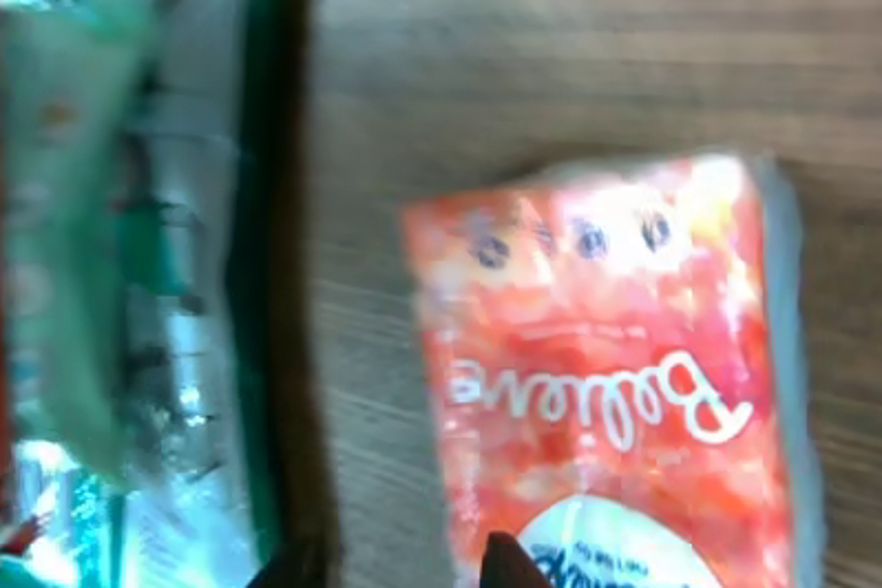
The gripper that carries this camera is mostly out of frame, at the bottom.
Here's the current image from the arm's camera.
**What lateral offset do the fingertips have to make up to be aligned with the orange tissue pack seen at (620, 385)?
A. right: 3.0 centimetres B. left: 3.0 centimetres**
A. right: 3.0 centimetres

**How much reach is still needed along the approach axis to get level with the orange tissue pack seen at (620, 385)?
A. 2.5 centimetres B. 1.3 centimetres**
B. 1.3 centimetres

